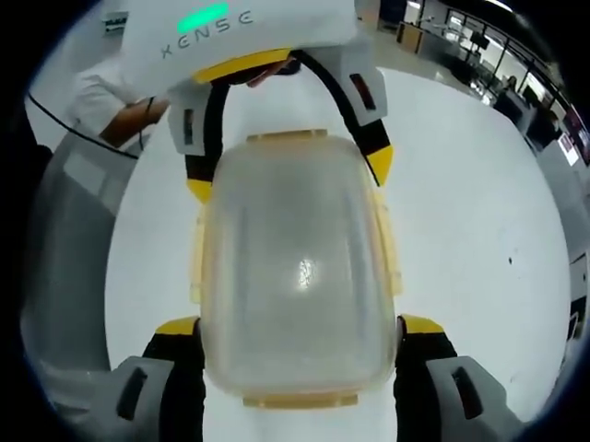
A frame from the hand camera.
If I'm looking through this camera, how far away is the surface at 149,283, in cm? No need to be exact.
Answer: 17 centimetres
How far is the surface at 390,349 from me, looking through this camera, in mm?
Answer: 90 millimetres
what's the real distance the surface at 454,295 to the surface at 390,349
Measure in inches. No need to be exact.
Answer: 5 inches
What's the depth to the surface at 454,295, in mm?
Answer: 151 millimetres
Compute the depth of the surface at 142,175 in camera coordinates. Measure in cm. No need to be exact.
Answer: 24 centimetres
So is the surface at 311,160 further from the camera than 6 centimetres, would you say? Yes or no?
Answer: Yes
